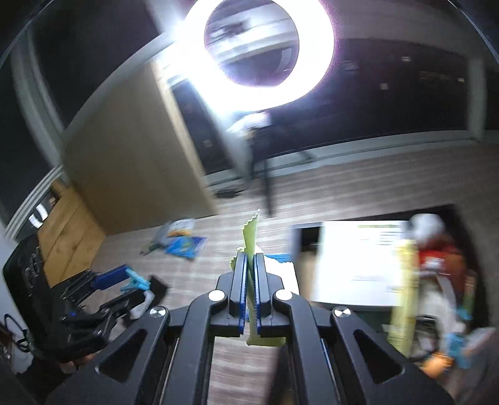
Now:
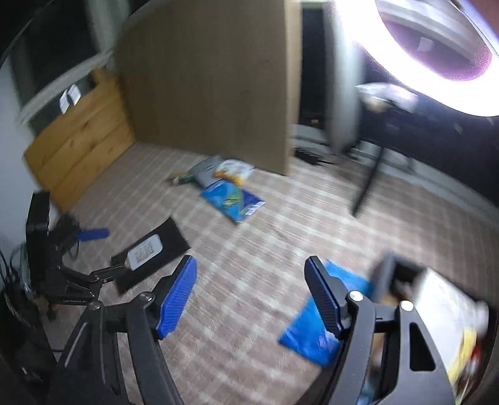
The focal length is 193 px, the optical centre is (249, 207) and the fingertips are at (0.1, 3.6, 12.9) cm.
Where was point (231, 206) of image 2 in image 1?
[186, 250]
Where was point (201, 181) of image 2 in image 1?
[162, 243]
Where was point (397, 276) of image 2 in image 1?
[310, 239]
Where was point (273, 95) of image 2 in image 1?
[180, 164]
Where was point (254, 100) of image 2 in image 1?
[171, 173]
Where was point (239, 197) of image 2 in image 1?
[190, 242]
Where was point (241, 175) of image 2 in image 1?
[188, 228]
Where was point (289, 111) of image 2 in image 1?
[195, 170]
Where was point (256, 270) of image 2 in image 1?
[214, 282]
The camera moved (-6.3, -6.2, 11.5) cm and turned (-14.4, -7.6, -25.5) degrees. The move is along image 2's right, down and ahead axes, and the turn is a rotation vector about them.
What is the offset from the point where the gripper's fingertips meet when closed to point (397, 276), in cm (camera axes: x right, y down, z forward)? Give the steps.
In image 1: (310, 239)
Lens distortion: too large to triangulate
Depth by eye ≈ 18.2 cm
Right of the camera ≈ 19.1 cm
Down from the camera ≈ 8.9 cm
Offset = (right, down, depth) − fingertips = (19.1, 8.9, 18.2) − (0.1, 3.6, 12.9) = (19.0, 5.3, 5.3) cm
Between the fingers? no
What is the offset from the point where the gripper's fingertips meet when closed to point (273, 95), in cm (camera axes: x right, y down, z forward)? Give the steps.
In image 1: (180, 164)
Lens distortion: too large to triangulate
Depth by eye ≈ 26.7 cm
Right of the camera ≈ 3.7 cm
Down from the camera ≈ -17.9 cm
Offset = (right, down, depth) − fingertips = (3.7, -17.9, 26.7) − (0.1, 3.6, 12.9) = (3.6, -21.5, 13.8) cm
Between the fingers? no
